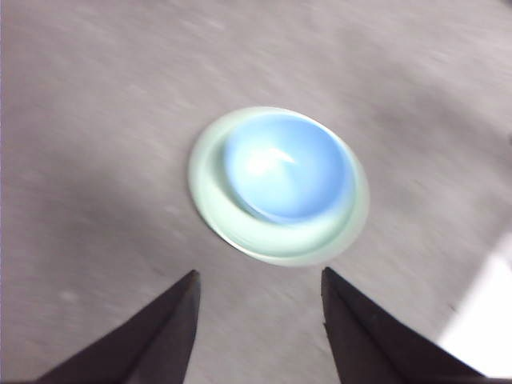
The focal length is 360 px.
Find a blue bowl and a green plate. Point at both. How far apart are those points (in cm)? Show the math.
Blue bowl: pixel (289, 170), depth ≈ 45.1 cm
Green plate: pixel (308, 243), depth ≈ 41.6 cm
Gap across the image ≈ 8.9 cm
Depth gap = 45.1 − 41.6 = 3.5 cm
Total distance = √(gap across the image² + depth gap²) = √(8.9² + 3.5²) = 9.6 cm
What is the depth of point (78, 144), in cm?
41.3
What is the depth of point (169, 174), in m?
0.421
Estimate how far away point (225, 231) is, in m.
0.386
